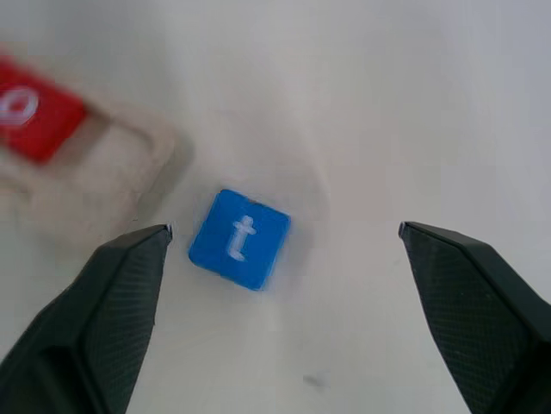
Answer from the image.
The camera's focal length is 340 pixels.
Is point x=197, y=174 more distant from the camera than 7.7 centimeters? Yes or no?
Yes.
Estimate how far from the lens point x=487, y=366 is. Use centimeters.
In camera coordinates, point x=487, y=366 has a depth of 6.5 centimeters.
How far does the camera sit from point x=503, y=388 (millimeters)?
Relative to the camera, point x=503, y=388 sits at a depth of 62 millimeters.
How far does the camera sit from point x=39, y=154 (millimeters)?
Point x=39, y=154 is at a depth of 145 millimeters.
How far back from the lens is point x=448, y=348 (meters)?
The estimated depth of point x=448, y=348 from the camera is 0.079 meters.
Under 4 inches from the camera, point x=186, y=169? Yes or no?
No.
